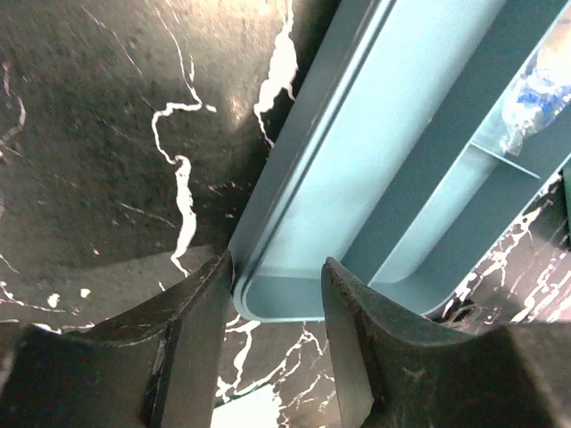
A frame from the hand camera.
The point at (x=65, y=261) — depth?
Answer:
135 mm
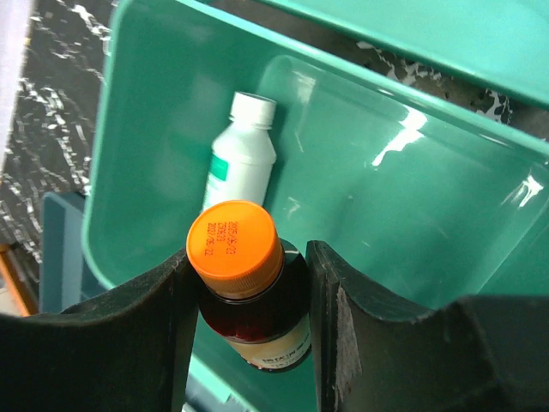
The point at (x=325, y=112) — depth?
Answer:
234 mm
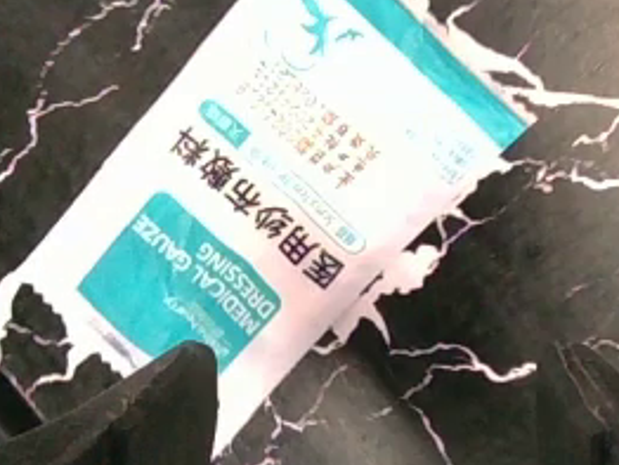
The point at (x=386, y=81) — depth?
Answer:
185 mm
